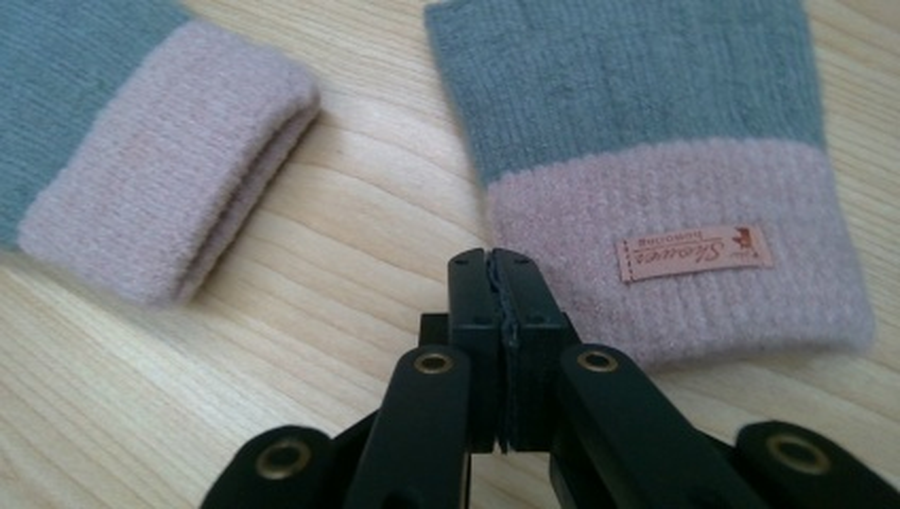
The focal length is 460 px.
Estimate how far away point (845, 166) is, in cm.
12.7
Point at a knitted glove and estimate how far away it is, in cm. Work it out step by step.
Pixel: (639, 109)
Endpoints: (488, 211), (822, 136)
Apparent size = sqrt((822 - 488)^2 + (211 - 136)^2) = 342 px
Actual size ≈ 9.3 cm
Distance = focal length * actual size / apparent size = 460 * 9.3 / 342 = 12.5 cm
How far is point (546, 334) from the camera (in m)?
0.073
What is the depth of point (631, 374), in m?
0.067
